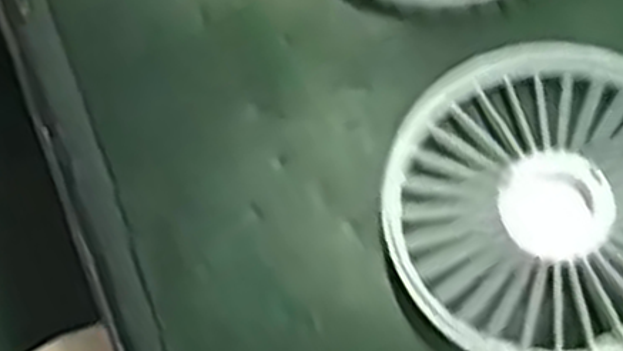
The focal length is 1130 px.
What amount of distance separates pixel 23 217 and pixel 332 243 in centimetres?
81.2

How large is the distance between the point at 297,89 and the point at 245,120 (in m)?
0.02

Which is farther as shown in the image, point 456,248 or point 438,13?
point 438,13

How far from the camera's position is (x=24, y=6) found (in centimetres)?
34.0

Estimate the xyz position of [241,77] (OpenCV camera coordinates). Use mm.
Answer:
(-20, -28, 318)

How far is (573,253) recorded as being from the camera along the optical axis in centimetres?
29.2

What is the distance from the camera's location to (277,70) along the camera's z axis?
31.9 cm

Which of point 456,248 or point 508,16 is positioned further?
point 508,16

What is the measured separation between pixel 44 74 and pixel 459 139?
4.81 inches

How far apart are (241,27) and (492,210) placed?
3.48 inches

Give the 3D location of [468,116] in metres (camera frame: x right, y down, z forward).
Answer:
(0.044, -0.017, 0.315)

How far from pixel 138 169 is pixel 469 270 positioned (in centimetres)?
9.6

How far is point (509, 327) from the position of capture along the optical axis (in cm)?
28.7

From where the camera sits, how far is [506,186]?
0.30 metres

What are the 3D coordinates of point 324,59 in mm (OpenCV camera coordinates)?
(4, -33, 322)

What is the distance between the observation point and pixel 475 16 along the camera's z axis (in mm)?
330

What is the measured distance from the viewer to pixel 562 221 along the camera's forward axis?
0.969ft

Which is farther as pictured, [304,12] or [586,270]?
[304,12]

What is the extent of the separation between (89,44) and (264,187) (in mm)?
67

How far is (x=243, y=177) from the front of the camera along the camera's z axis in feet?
1.03

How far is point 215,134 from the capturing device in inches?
12.44
